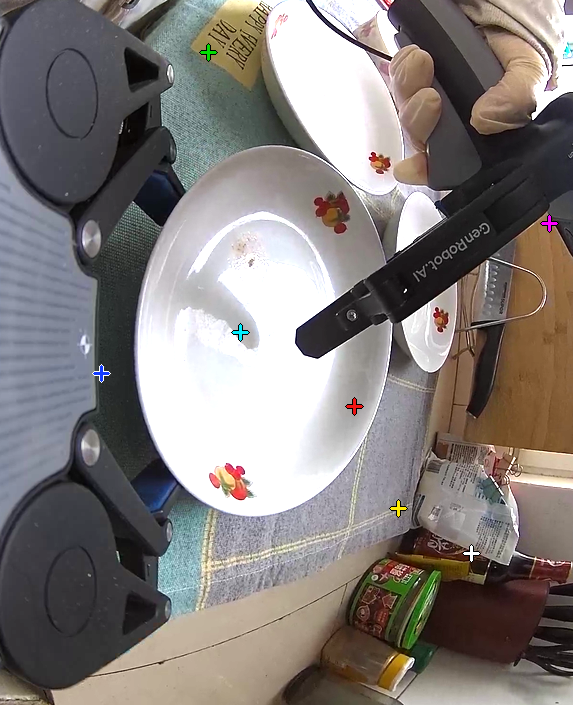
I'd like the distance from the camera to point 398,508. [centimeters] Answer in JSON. {"result_cm": 37.7}
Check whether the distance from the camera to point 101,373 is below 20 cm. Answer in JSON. {"result": true}
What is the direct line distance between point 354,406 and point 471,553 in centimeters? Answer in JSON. {"result_cm": 33.1}
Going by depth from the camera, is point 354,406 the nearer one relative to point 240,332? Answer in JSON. {"result": false}
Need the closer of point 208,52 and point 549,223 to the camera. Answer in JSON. {"result": "point 208,52"}
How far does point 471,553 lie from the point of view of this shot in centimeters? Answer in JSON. {"result_cm": 35.2}
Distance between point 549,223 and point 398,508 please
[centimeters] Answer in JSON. {"result_cm": 46.5}
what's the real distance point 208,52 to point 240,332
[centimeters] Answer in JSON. {"result_cm": 18.3}
